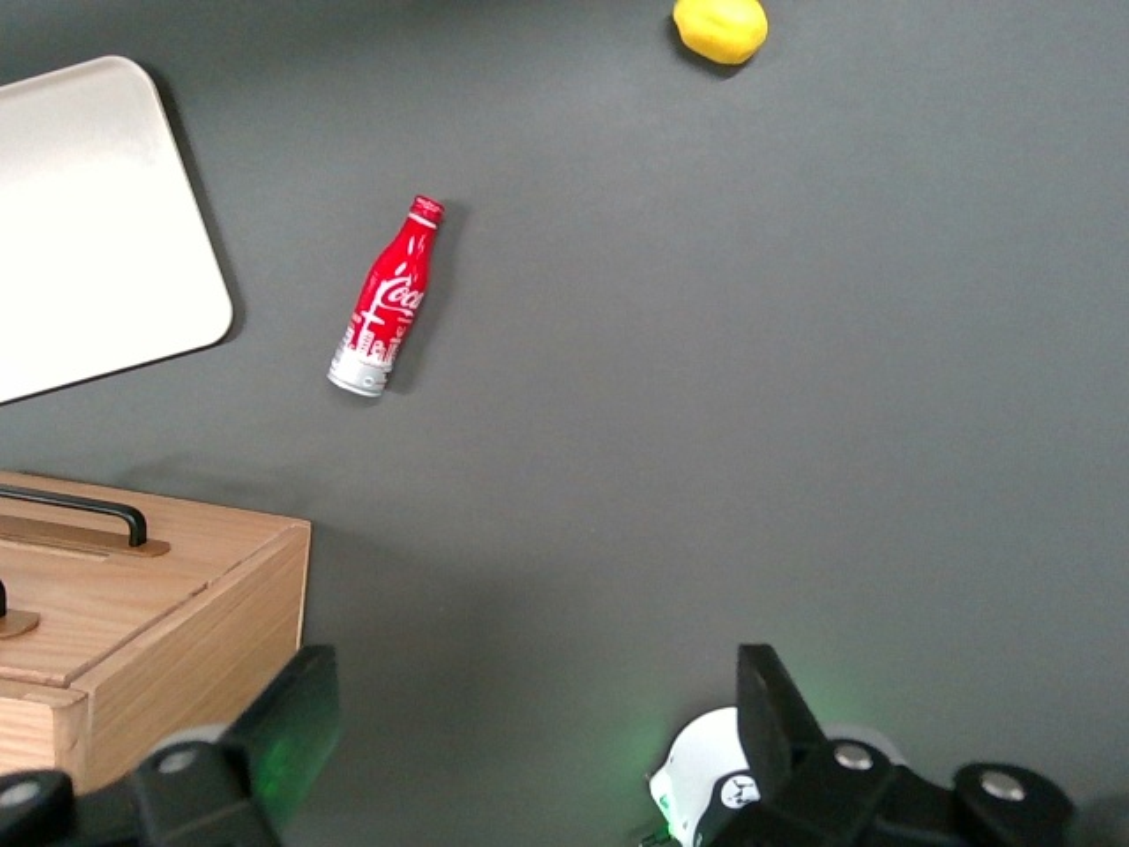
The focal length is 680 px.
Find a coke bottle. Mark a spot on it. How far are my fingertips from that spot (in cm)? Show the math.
Where the fingertips would meet: pixel (529, 658), depth ≈ 15.5 cm
Coke bottle: pixel (390, 297), depth ≈ 62.0 cm
Forward = object depth − fingertip depth = 62.0 − 15.5 = 46.5 cm
Right of the fingertips ≈ -15.6 cm
Down from the fingertips ≈ -17.0 cm
Straight-line distance = √(forward² + right² + down²) = √(46.5² + (-15.6)² + (-17.0)²) = 51.9 cm
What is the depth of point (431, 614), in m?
0.706
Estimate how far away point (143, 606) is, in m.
0.468
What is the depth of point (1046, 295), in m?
0.651
